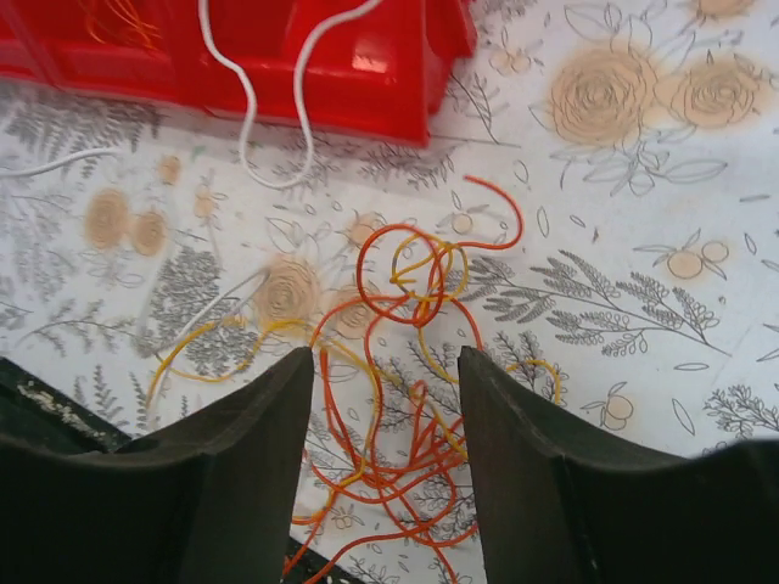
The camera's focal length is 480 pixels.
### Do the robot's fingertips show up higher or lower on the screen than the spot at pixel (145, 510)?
Higher.

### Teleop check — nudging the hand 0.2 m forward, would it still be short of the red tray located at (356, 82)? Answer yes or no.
No.

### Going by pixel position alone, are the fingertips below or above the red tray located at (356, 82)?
Below.

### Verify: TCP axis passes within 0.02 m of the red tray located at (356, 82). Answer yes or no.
No.

